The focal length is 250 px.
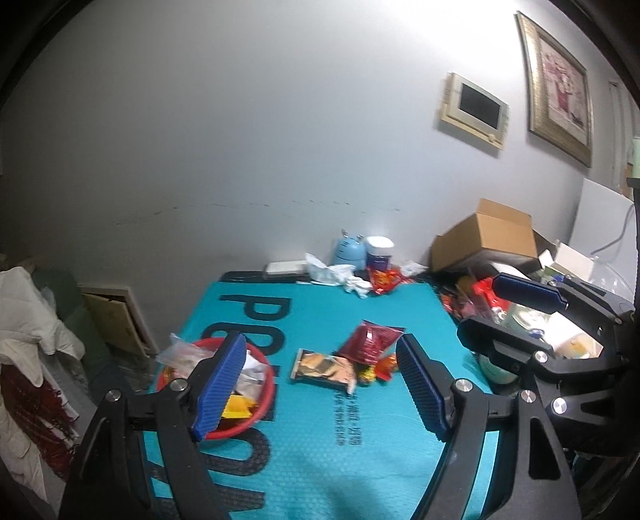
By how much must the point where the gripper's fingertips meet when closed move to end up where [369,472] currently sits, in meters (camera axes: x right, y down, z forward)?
(0.067, 0.227, 0.104)

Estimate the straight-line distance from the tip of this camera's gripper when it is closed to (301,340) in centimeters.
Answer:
34.2

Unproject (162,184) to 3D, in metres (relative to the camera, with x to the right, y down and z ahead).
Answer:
(-0.446, -0.246, 0.565)

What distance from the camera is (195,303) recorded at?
76.3cm

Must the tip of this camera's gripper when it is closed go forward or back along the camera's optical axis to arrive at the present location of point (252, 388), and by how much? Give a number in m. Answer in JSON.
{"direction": "forward", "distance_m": 0.189}

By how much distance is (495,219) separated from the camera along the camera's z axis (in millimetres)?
468

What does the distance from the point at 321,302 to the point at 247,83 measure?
22.48 inches

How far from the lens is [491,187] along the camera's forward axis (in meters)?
0.591

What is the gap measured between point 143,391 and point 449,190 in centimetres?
164.9

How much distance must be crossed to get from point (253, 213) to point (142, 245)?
1.344 ft

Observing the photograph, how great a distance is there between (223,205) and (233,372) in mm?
601

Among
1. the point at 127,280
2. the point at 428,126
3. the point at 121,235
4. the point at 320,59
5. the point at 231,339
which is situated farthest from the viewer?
the point at 127,280

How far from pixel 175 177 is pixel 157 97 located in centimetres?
25.5

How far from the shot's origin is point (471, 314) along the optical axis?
475 millimetres

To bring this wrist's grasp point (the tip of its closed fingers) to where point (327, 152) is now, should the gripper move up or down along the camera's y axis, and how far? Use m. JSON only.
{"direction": "up", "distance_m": 0.327}

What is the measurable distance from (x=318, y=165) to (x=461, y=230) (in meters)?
0.388

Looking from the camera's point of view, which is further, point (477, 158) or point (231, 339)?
point (477, 158)

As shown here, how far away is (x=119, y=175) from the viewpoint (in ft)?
1.750

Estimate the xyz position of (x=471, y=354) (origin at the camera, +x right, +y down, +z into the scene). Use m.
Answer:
(0.301, 0.164, 0.397)

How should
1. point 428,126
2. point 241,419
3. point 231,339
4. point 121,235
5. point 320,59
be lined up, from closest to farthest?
point 231,339 → point 241,419 → point 320,59 → point 428,126 → point 121,235

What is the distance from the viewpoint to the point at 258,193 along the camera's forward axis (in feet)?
1.965

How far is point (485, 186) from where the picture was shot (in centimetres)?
59.0

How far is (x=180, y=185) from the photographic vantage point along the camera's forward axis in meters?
0.572

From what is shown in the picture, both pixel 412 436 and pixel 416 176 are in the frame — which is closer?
pixel 412 436

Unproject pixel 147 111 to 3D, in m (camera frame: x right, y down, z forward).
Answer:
(-0.482, -0.450, 0.451)

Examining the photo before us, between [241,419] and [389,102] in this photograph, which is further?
[389,102]

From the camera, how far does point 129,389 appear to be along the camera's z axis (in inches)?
35.38
